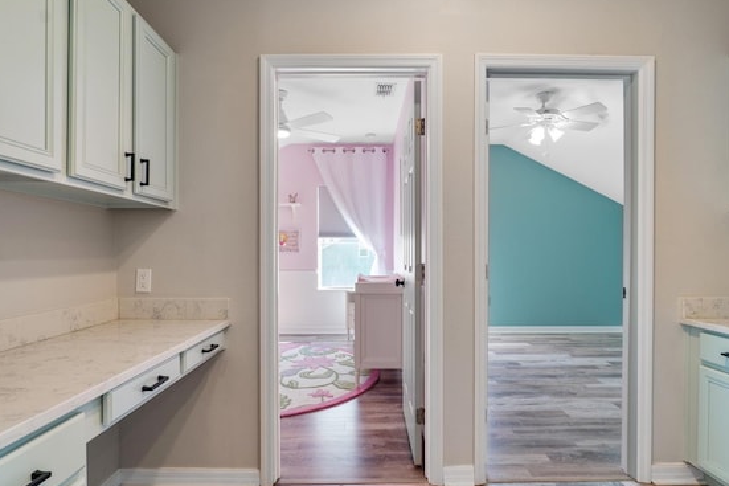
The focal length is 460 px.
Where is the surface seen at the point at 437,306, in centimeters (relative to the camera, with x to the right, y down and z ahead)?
(36, 31, 224)

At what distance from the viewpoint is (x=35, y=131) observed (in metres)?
1.32

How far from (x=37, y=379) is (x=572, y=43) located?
258cm

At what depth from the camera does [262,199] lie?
2.25 m

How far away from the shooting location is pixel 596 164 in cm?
551

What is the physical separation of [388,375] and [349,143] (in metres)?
3.27

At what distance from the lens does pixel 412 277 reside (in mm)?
2571

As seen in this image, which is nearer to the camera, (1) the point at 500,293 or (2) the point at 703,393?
(2) the point at 703,393

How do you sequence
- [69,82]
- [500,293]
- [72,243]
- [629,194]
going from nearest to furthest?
[69,82], [72,243], [629,194], [500,293]

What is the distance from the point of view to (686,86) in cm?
229

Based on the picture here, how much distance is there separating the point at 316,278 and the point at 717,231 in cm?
467

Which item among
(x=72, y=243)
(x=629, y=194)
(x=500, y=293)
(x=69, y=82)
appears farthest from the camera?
(x=500, y=293)

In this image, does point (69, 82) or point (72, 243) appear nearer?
point (69, 82)

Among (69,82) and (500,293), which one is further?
(500,293)

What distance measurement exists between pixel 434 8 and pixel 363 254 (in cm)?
436

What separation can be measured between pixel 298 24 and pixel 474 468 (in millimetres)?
2353

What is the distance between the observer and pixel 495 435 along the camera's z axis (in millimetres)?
2861

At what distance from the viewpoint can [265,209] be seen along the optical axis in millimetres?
2256

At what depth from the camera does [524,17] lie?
228cm

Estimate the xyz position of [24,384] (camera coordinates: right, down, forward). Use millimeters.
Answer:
(-904, 377, 1207)

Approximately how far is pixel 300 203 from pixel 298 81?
2650 mm

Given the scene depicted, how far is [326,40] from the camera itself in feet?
7.45

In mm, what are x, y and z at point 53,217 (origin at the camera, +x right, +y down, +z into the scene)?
(-1261, -101, 1854)
